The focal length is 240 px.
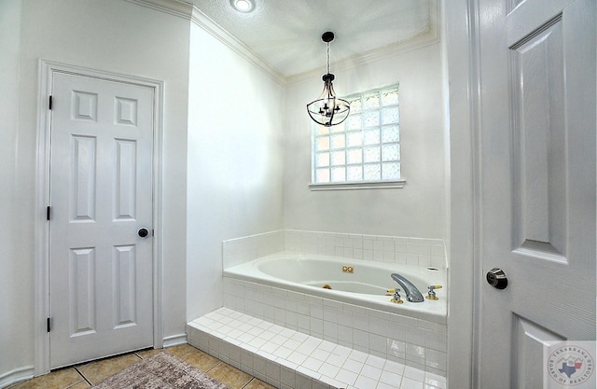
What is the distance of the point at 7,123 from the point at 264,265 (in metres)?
2.10

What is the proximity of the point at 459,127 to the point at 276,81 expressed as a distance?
2.54 m

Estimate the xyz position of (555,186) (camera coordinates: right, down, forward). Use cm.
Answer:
(72, -2, 67)

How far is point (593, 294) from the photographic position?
573mm

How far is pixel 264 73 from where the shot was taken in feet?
9.29

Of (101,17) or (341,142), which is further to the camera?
(341,142)

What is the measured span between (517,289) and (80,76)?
2.64 meters

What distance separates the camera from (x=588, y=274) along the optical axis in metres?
0.59

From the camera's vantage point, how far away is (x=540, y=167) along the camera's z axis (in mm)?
706

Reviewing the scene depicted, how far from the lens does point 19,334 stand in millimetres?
1497

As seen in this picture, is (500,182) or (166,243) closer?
(500,182)

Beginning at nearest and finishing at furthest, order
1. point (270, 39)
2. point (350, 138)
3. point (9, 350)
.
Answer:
point (9, 350), point (270, 39), point (350, 138)

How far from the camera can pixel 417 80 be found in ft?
7.82

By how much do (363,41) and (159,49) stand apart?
1.85 meters

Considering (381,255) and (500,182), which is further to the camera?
(381,255)

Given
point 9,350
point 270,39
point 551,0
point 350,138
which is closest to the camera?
point 551,0

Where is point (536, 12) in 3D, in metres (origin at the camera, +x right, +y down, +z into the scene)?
(0.71, -0.54, 0.72)

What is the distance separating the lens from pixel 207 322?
195cm

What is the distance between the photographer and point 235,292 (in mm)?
2154

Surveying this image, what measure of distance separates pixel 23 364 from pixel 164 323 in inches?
30.5

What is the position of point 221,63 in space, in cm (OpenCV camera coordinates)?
(-74, -125, 229)

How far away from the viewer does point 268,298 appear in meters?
1.96

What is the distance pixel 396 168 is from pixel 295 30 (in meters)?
1.67
